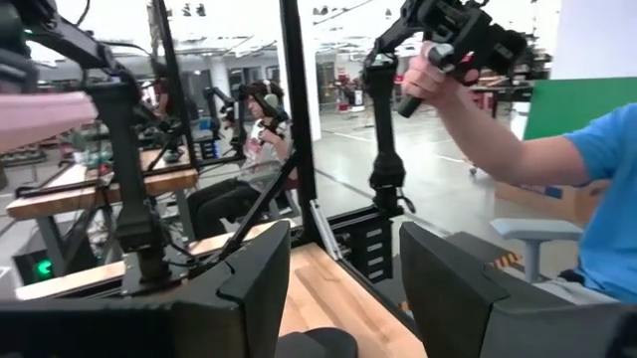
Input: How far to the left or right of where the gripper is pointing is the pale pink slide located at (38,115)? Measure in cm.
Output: 25.1 to the left
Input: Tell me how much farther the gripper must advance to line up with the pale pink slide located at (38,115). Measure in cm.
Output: 17.6
